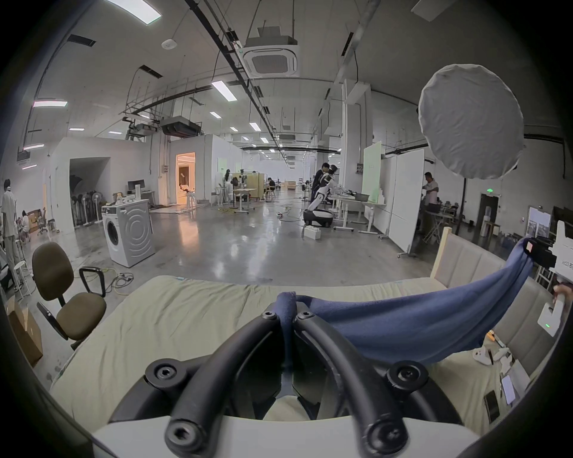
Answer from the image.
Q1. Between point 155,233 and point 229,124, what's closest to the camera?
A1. point 155,233

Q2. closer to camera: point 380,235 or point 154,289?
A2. point 154,289

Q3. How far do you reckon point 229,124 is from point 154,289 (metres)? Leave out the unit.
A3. 7.60

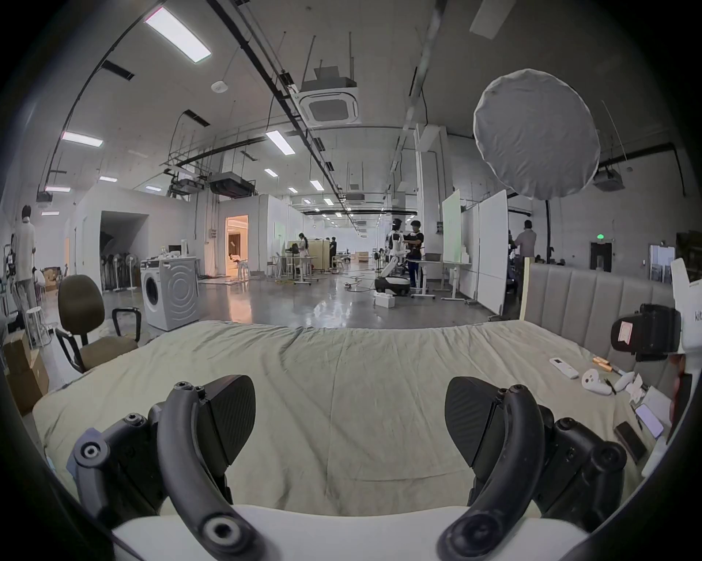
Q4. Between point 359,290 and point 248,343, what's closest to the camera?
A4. point 248,343

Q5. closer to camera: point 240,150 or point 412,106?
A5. point 412,106

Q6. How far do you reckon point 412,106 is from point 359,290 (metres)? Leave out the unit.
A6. 4.38

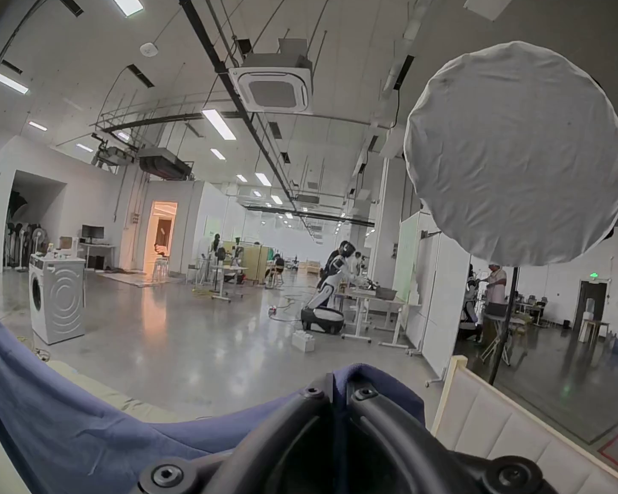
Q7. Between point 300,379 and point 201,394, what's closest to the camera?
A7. point 201,394

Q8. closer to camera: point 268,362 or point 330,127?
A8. point 268,362

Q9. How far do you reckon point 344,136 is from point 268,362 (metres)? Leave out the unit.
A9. 5.95

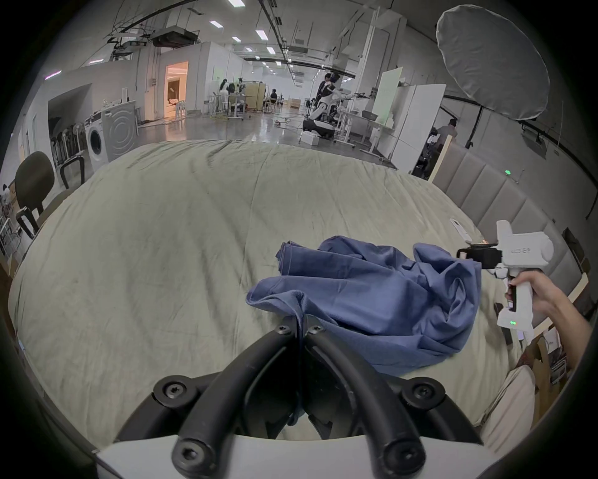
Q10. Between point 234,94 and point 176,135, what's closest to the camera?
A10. point 176,135

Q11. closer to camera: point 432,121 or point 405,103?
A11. point 432,121

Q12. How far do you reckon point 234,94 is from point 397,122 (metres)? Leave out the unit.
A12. 4.59

